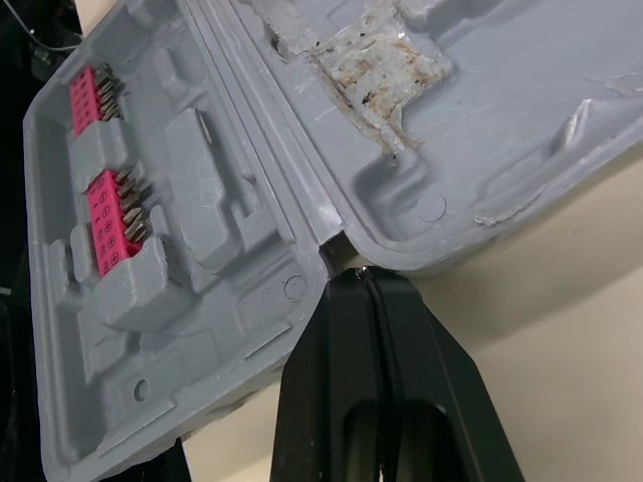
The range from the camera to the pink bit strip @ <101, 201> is 164 mm.
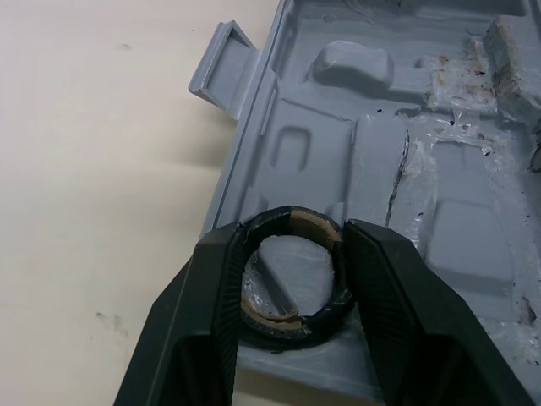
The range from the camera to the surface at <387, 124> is 131 mm.
